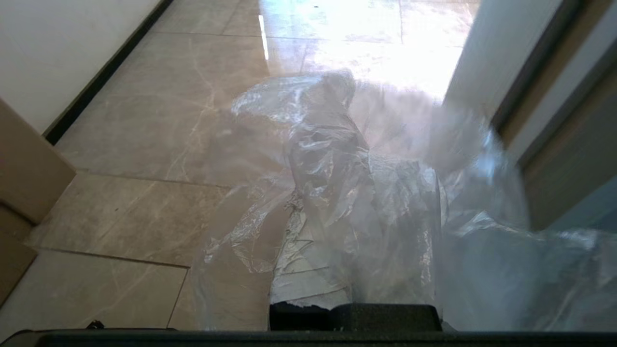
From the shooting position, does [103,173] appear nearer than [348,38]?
Yes

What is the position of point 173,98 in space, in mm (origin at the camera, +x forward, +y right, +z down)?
(1171, -507, -279)

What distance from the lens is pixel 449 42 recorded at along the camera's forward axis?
4.409ft

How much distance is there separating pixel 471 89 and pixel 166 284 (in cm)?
75.8

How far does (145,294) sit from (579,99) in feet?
2.802

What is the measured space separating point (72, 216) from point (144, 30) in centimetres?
97.8

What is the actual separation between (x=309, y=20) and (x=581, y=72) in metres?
1.408

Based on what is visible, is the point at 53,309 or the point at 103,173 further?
the point at 103,173

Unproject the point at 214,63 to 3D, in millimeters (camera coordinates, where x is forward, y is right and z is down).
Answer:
(1299, -392, -453)

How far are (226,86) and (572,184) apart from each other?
3.649 feet

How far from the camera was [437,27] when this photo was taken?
4.668 ft

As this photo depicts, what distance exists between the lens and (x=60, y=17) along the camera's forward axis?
1042 mm

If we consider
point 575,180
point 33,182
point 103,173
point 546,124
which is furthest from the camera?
point 103,173

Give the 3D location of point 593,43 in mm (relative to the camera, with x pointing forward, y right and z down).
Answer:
(238, 218, -99)

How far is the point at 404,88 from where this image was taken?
1.166 meters

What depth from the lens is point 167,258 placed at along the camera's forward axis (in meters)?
0.791

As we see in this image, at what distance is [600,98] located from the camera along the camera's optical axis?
25.4 centimetres

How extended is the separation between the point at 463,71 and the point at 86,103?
4.152ft

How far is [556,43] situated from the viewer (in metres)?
0.281

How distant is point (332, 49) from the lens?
1.338 meters

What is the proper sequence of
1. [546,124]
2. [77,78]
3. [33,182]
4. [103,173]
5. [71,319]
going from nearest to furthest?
1. [546,124]
2. [71,319]
3. [33,182]
4. [103,173]
5. [77,78]

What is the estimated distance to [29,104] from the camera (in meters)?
0.968

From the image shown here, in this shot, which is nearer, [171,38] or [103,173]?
[103,173]
